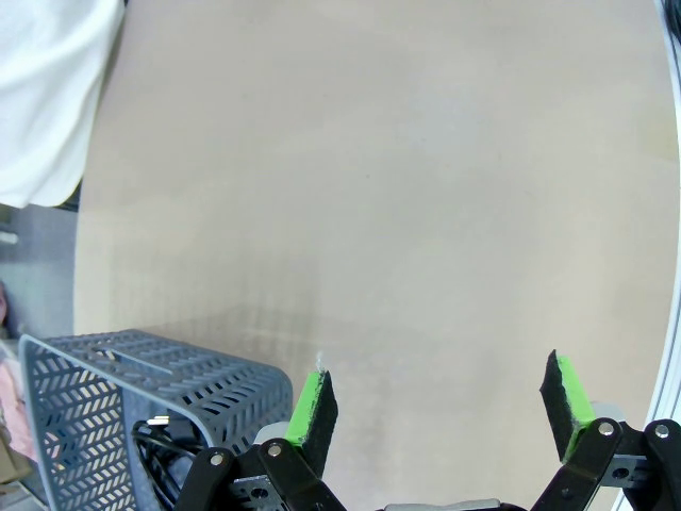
**Question:** From the camera, how far is the spot at pixel (352, 273)?
**Answer:** Roughly 291mm

**Question:** what depth is the spot at pixel (378, 459) at
**Answer:** Roughly 287mm

**Question:** Estimate the distance between the camera and the spot at pixel (612, 336).
**Answer:** Roughly 236mm

**Question:** Range to the spot at pixel (245, 329)?
**Answer:** Roughly 317mm

**Question:** Please determine how far apart the spot at pixel (529, 37) and the spot at pixel (352, 273) are.
**Answer:** Roughly 239mm

